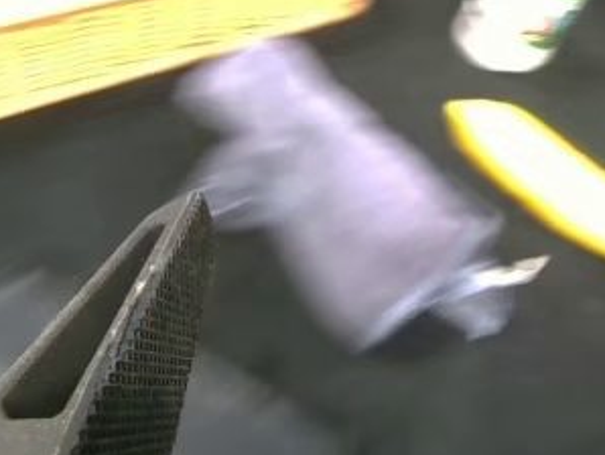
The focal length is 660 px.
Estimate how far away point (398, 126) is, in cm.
39.9
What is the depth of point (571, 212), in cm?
36.9
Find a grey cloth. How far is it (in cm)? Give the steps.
Position in the image: (313, 175)
Edges: (190, 75), (482, 334)
Apparent size = sqrt((482 - 190)**2 + (334 - 75)**2) = 390 px
Physical size ~ 19.6 cm
Depth = focal length * physical size / apparent size = 660 * 19.6 / 390 = 33.2 cm
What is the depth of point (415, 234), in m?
0.304
